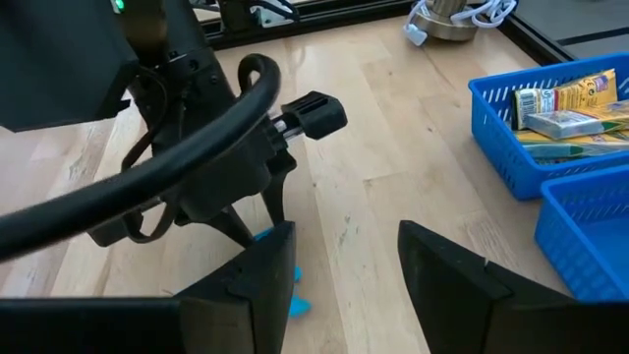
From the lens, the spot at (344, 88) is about 39.4 centimeters away.
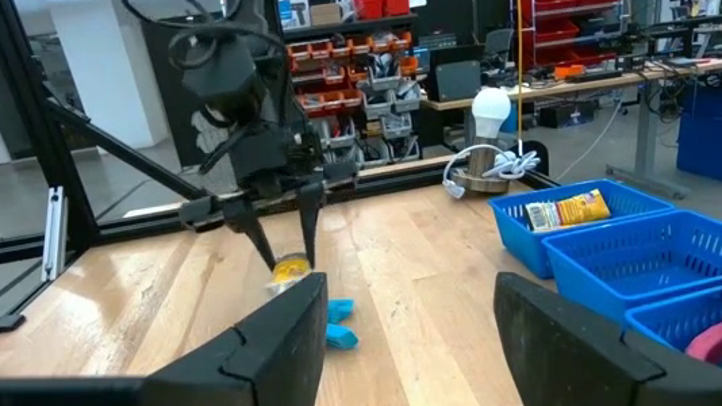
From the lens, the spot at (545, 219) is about 48.1 centimeters away.
